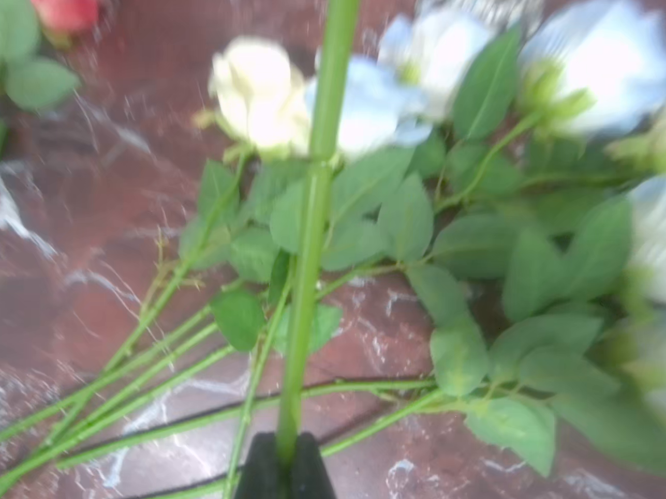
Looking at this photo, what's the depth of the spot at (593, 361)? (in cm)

Roughly 22.1 cm.

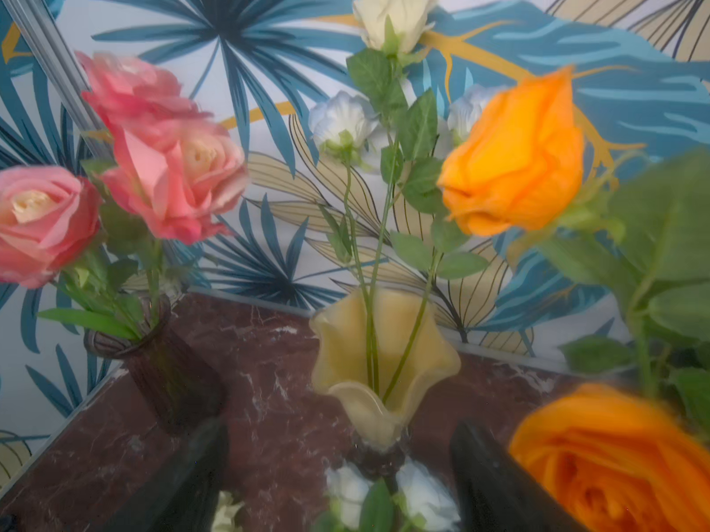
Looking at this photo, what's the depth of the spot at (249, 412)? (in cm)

Roughly 48.5 cm.

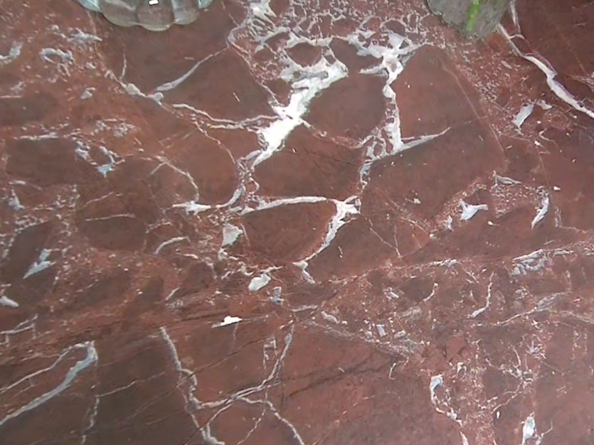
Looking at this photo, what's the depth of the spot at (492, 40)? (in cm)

Roughly 42.1 cm.

